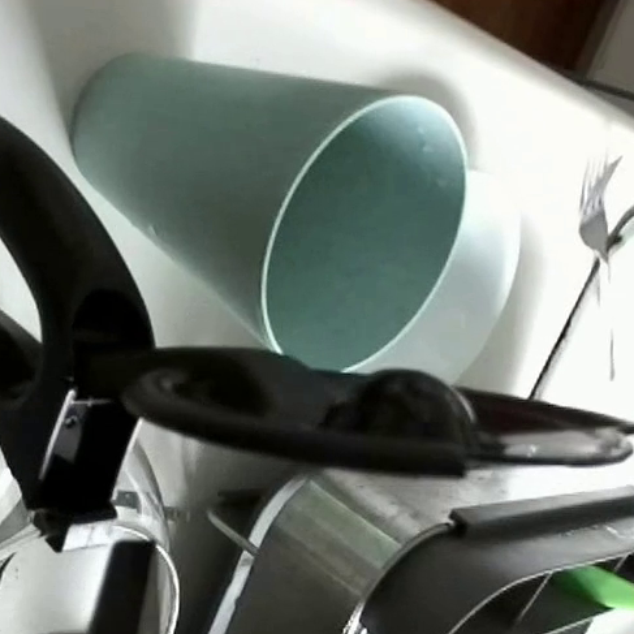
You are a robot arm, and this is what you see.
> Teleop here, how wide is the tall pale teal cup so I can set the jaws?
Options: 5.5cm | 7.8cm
7.8cm
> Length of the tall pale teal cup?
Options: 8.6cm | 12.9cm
12.9cm
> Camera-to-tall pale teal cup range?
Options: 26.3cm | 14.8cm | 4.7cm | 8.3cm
26.3cm
